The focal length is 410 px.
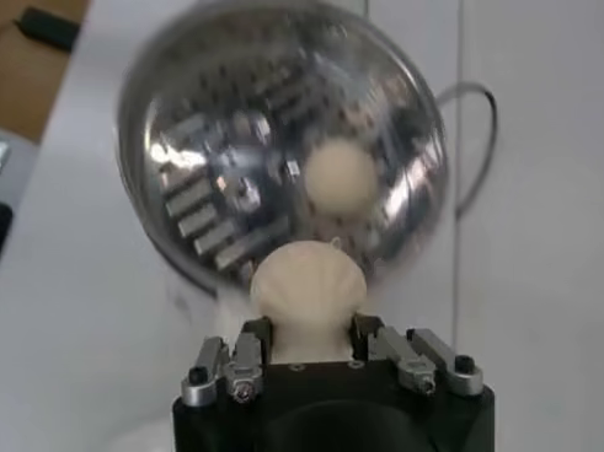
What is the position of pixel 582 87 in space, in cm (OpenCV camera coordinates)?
(53.4, -26.3, 78.4)

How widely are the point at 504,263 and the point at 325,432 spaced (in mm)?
615

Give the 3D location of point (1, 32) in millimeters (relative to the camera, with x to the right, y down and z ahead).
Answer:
(-993, -640, 1311)

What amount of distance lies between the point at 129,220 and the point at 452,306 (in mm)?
479

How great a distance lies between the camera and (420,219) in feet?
1.14

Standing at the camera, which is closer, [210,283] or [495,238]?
[210,283]

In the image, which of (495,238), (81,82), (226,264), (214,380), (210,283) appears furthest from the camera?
(495,238)

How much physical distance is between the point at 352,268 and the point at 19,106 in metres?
1.45

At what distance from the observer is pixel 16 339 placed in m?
0.46

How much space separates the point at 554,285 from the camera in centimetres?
66.2

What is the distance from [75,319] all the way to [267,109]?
339mm

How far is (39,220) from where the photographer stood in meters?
0.50

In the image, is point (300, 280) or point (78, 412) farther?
point (78, 412)

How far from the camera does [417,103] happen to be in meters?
0.39

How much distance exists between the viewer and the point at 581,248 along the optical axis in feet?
2.27

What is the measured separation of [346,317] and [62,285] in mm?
415

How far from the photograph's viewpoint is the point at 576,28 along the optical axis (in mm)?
819

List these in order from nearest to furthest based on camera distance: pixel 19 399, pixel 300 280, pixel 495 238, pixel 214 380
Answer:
1. pixel 214 380
2. pixel 300 280
3. pixel 19 399
4. pixel 495 238

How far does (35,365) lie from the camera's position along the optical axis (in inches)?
17.86

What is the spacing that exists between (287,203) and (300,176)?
0.03 meters

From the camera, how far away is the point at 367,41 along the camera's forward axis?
1.309 ft

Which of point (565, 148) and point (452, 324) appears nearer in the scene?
point (452, 324)

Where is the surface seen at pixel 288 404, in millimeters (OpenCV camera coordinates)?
(-5, 62, 138)
